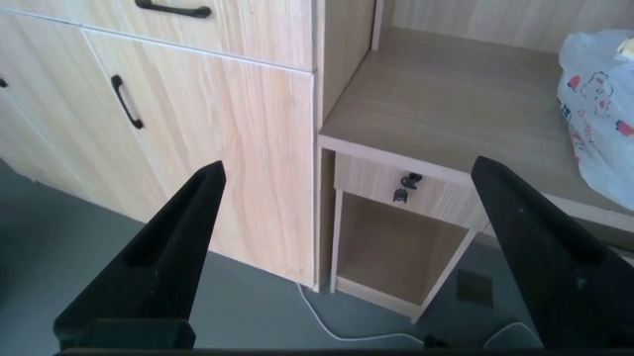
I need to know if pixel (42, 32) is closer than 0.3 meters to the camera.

No.

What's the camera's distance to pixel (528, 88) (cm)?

I'd say 63.1 centimeters.

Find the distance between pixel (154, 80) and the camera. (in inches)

The depth is 23.3 inches.

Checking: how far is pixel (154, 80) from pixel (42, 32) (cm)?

Somewhere around 23.8 centimeters.

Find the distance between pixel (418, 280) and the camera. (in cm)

Roughly 94.5 centimeters.

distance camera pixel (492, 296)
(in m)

Looks like 1.049 meters.

